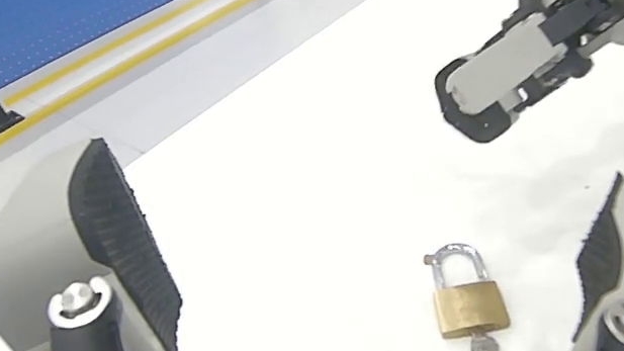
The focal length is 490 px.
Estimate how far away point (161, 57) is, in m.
2.253
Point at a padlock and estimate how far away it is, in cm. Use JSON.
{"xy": [464, 310], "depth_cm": 31.7}
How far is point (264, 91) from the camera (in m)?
0.594
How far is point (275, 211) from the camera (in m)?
0.430
